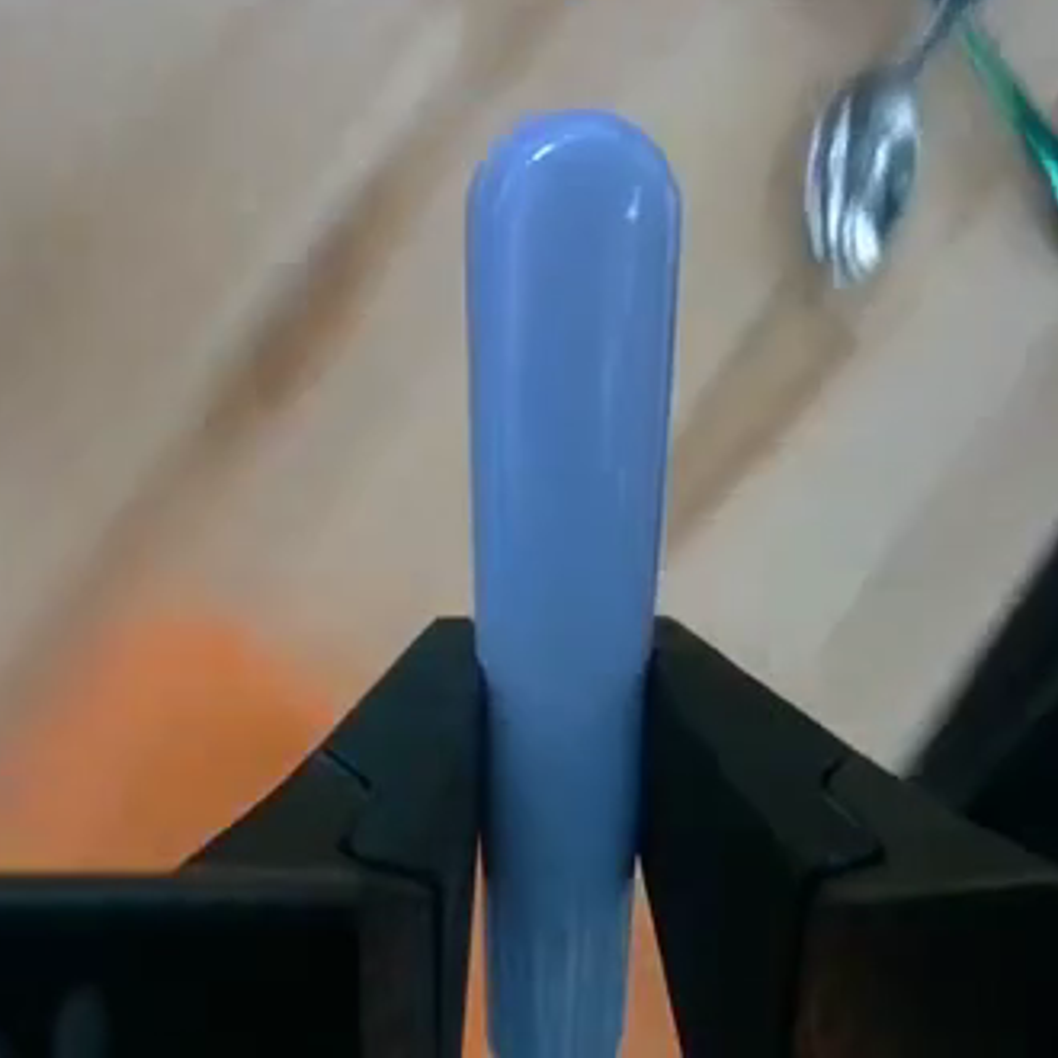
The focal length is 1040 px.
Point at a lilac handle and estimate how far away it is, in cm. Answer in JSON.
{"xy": [572, 193], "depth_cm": 7.2}
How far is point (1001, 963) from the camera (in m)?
0.04
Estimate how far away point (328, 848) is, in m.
0.06
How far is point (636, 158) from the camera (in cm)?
7.2
